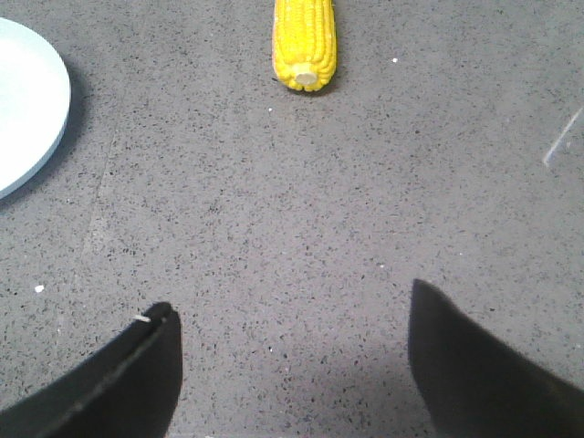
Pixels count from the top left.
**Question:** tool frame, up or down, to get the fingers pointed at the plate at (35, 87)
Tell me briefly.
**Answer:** Shift up.

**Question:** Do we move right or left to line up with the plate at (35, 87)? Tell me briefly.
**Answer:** Measured against the claw, the plate lies left.

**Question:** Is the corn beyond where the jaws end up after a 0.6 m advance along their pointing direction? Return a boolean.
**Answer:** False

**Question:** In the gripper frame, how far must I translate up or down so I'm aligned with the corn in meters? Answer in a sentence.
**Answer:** In the end effector frame, the vertical misalignment between the approach axis and the corn is 0.071 m up.

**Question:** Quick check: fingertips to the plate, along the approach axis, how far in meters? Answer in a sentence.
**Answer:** The approach-axis offset between the TCP and the plate is 0.281 m.

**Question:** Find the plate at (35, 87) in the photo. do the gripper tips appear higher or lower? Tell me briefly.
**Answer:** In the photo, the gripper tips appear lower than the plate at (35, 87).

